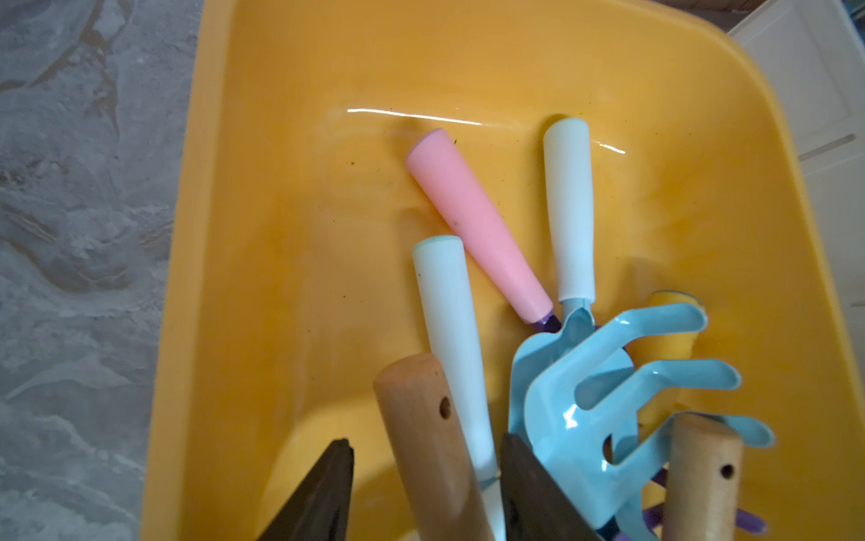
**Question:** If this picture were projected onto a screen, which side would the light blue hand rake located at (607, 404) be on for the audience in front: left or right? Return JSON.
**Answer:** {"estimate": "right"}

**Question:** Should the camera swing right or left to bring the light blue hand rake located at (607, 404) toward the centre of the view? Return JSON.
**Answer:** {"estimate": "right"}

